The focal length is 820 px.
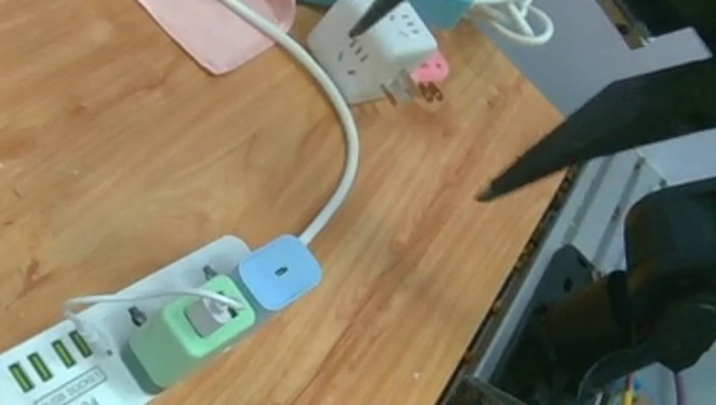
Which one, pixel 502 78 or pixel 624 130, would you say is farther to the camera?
pixel 502 78

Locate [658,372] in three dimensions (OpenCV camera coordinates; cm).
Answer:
(21.9, 12.8, 64.3)

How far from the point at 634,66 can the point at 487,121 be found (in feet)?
0.589

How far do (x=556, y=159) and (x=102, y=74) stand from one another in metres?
0.261

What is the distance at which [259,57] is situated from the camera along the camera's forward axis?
55.1 cm

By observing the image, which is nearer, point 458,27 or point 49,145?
point 49,145

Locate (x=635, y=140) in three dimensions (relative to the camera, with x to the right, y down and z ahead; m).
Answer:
(0.096, -0.021, 0.313)

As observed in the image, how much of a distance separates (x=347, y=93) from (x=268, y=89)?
60 mm

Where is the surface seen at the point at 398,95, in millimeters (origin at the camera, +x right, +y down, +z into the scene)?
(26, -76, 613)

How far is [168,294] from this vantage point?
364 mm

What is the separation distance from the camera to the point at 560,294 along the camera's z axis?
60.0 cm

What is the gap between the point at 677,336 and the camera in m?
0.485

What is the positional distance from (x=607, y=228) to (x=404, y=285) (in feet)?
0.846

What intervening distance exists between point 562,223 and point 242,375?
0.349 metres

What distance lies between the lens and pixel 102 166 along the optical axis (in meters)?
0.421

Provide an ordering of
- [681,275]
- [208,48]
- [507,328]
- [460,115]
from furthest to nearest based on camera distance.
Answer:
[460,115]
[507,328]
[208,48]
[681,275]

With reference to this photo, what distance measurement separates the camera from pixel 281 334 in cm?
43.6

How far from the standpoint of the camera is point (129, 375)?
0.329m

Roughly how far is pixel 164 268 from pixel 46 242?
60mm

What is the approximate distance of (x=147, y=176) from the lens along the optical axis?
43.8 cm

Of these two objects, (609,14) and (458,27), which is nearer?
(609,14)

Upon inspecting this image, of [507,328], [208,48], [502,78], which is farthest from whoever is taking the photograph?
[502,78]

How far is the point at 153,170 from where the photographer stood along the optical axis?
441 millimetres
